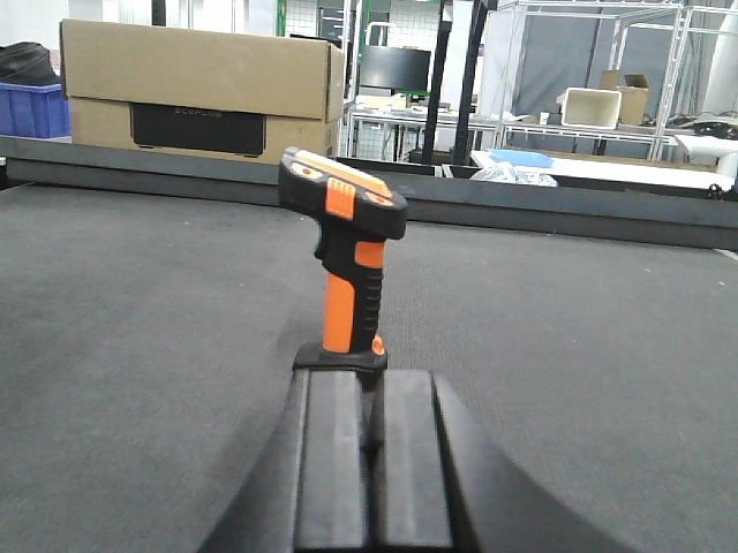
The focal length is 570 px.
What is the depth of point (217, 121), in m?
1.034
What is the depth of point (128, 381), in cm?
44.7
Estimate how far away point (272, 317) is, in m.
0.585
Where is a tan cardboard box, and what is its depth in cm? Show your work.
Position in the image: (182, 91)
Edge pixels: (194, 153), (205, 32)
Size in the image = sqrt((205 - 194)**2 + (153 - 32)**2) = 121 px
Physical size ~ 21.1 cm
Distance from the camera = focal length * physical size / size in the image = 570 * 21.1 / 121 = 99.4 cm
